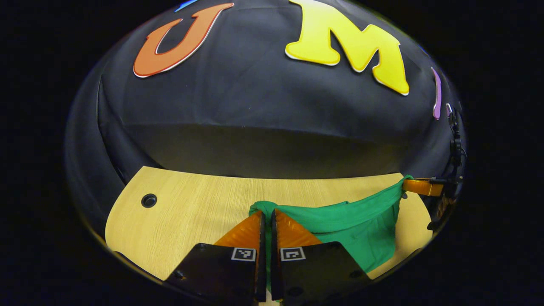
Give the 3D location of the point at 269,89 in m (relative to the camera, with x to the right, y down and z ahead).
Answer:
(-0.004, -0.137, 0.228)

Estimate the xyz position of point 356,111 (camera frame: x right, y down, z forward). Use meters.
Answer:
(0.187, -0.107, 0.241)

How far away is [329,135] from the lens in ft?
0.927

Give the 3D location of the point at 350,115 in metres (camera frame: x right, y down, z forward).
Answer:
(0.174, -0.097, 0.249)

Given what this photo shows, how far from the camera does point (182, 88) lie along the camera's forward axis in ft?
0.672

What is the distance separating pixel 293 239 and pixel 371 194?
1.236 feet

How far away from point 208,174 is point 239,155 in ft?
0.435

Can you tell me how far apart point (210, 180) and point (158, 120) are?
232mm

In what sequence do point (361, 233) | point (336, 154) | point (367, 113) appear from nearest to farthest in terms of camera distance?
point (361, 233), point (367, 113), point (336, 154)

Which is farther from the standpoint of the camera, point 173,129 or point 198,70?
point 173,129

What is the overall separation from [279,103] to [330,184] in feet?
0.940

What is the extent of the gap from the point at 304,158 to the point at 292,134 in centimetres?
8.1

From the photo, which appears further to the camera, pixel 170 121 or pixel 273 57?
pixel 170 121

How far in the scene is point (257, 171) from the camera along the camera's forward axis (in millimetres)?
355

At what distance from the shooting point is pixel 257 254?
0.064m

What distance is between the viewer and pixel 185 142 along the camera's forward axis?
0.282 m

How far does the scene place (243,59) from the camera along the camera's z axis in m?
0.189

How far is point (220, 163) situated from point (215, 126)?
11.8 centimetres

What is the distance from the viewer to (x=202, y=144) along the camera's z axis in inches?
11.44

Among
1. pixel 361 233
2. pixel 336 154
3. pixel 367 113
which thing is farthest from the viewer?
pixel 336 154

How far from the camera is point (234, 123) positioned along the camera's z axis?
0.264 m

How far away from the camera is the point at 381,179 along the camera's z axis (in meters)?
0.368

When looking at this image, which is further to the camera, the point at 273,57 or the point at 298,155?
the point at 298,155
